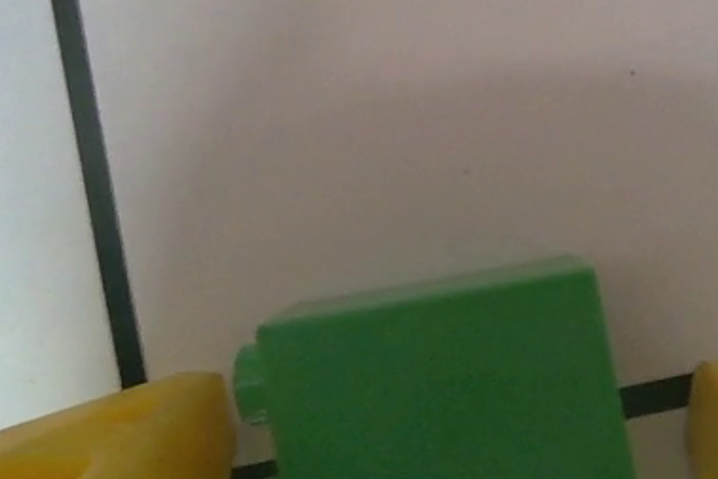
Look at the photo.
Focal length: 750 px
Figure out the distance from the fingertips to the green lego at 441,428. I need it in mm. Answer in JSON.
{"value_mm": 13}
